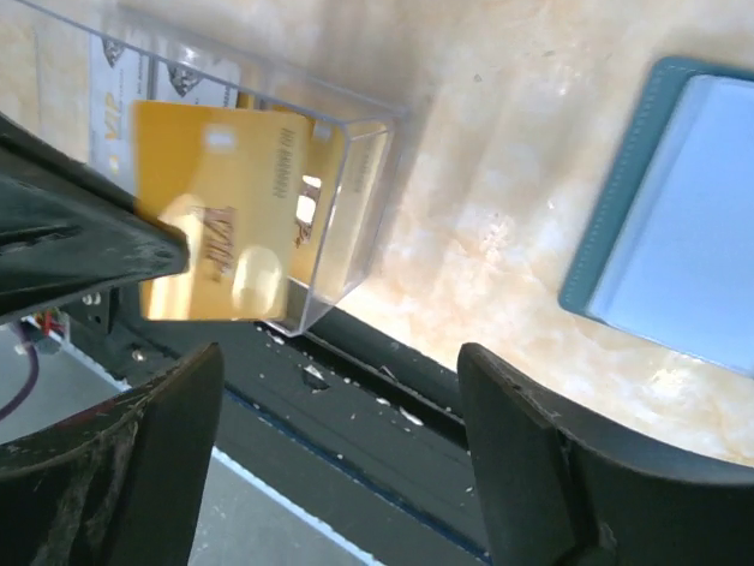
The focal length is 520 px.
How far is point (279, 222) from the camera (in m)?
0.167
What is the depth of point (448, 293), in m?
0.254
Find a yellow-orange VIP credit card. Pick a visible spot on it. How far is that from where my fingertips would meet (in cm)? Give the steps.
Where the fingertips would meet: at (340, 353), depth ≈ 14.9 cm
Yellow-orange VIP credit card: at (217, 156), depth ≈ 16.8 cm
Ahead = object depth - fingertip depth = 16.8 - 14.9 = 1.9 cm
Right of the fingertips ≈ -4.0 cm
Down from the fingertips ≈ -6.1 cm
Total distance = √(ahead² + right² + down²) = √(1.9² + (-4.0)² + (-6.1)²) = 7.5 cm
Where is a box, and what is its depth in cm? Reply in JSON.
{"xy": [112, 49], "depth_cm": 27.0}
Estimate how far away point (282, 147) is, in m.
0.156
